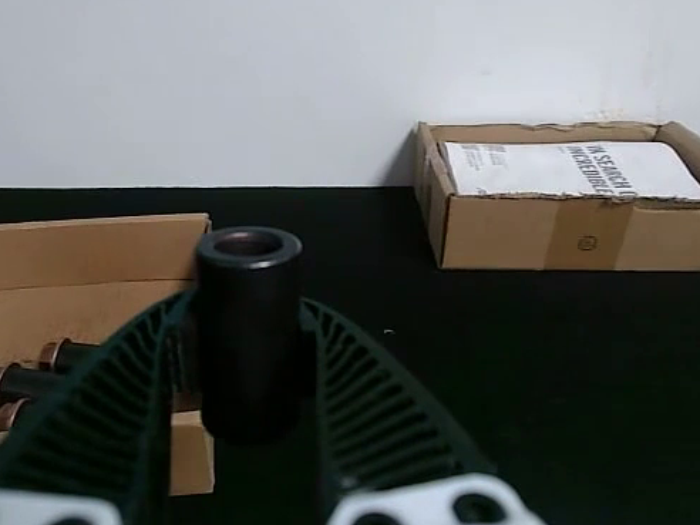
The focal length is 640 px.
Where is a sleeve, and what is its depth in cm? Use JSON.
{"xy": [249, 282], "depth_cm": 11.3}
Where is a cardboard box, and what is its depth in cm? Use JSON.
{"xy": [64, 251], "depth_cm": 36.7}
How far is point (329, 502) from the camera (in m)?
0.079
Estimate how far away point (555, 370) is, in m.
0.316
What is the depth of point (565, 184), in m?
0.403
